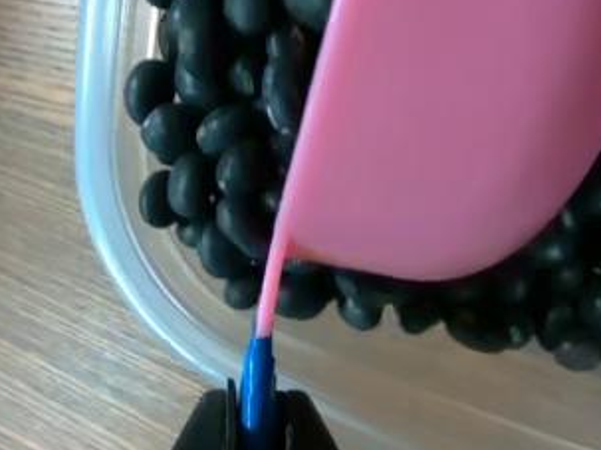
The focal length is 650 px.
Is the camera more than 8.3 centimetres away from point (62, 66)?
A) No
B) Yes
B)
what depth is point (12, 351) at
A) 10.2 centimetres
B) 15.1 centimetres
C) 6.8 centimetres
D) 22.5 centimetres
D)
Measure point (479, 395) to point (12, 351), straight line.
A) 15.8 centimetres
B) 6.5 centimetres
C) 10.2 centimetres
A)
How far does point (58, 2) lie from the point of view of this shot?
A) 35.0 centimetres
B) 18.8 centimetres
B)
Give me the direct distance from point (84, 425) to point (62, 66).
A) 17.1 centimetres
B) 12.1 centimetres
B)
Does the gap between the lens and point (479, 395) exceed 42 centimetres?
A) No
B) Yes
A)
